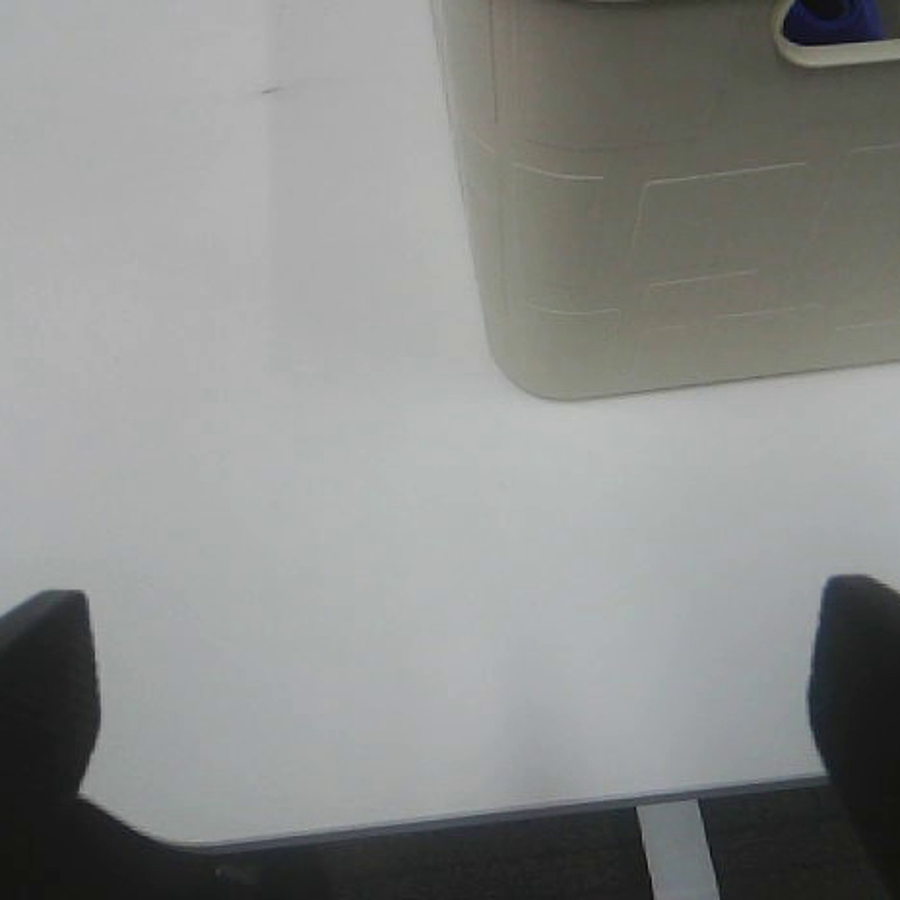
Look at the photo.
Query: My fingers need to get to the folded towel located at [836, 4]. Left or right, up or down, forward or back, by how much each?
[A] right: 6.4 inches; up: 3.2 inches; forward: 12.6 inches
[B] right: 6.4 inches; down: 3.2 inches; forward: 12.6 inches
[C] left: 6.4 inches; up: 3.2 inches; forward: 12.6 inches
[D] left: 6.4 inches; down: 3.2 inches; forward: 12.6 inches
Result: A
